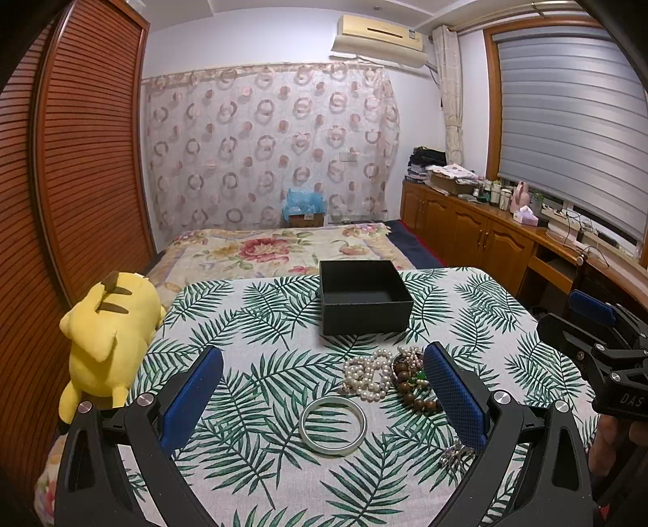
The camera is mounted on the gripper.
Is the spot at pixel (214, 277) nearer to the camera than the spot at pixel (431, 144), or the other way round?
spot at pixel (214, 277)

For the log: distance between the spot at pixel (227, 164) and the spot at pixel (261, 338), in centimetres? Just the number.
198

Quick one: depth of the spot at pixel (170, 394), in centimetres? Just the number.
7

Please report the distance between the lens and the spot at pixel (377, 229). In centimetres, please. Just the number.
156

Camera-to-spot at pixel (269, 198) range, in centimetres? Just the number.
209

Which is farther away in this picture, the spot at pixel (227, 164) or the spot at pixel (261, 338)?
spot at pixel (227, 164)

